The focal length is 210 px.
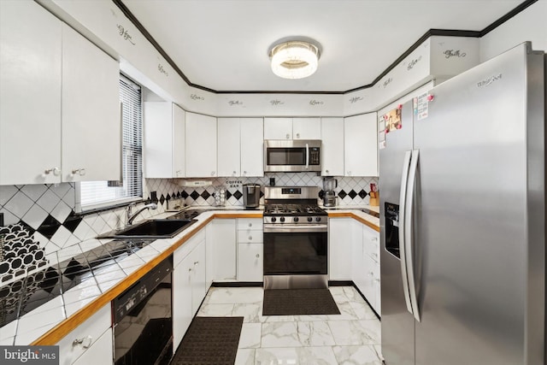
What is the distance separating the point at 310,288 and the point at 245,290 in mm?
789

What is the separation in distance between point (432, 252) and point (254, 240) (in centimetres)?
194

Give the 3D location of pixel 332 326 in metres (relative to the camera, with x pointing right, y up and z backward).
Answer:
(0.54, -1.32, -1.96)

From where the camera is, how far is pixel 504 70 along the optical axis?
73 cm

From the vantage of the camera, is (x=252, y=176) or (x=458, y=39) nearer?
(x=458, y=39)

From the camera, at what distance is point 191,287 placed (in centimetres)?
191

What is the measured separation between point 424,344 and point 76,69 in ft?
7.36

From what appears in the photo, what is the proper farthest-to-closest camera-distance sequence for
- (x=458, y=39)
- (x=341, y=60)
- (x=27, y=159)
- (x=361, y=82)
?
(x=361, y=82) → (x=341, y=60) → (x=458, y=39) → (x=27, y=159)

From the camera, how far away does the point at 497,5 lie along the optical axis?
143cm

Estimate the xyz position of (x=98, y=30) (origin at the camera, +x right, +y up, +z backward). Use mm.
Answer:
(-978, 852, -1200)

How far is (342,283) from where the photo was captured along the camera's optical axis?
2658 mm

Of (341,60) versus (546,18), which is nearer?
(546,18)

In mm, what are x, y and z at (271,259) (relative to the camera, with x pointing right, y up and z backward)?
(-26, -938, -2613)

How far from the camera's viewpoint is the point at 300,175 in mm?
3174

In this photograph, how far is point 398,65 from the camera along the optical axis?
6.83 feet

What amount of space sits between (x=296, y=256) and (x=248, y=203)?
36.5 inches

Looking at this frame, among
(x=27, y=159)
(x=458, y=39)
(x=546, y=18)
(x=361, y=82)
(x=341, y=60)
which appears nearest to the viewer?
(x=27, y=159)

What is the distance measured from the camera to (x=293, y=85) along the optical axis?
2670mm

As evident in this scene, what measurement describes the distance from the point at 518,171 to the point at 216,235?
2540 mm

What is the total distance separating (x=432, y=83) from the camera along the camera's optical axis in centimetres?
176

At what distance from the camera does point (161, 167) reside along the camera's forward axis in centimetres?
237

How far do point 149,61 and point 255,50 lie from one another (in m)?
0.89
